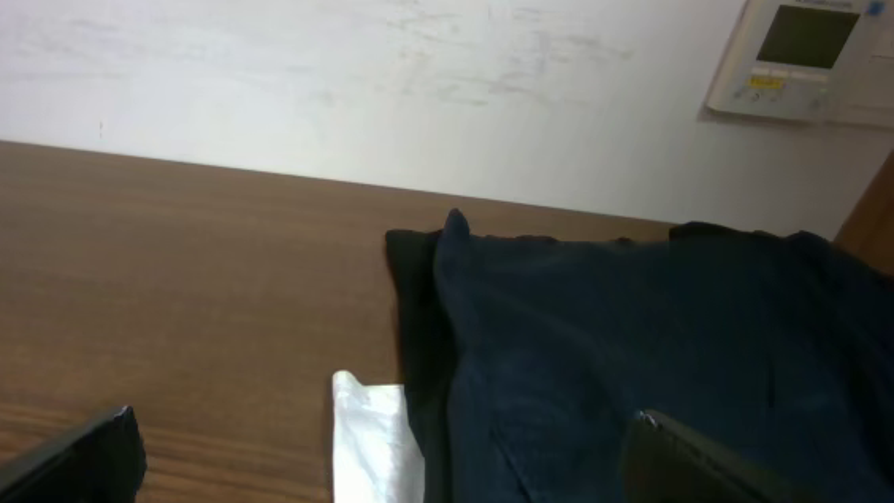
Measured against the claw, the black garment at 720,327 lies right.
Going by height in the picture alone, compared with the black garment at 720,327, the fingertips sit lower.
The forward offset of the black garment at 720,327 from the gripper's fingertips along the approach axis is 25.1 cm.
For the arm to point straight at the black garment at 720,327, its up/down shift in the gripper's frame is 14.2 cm down.
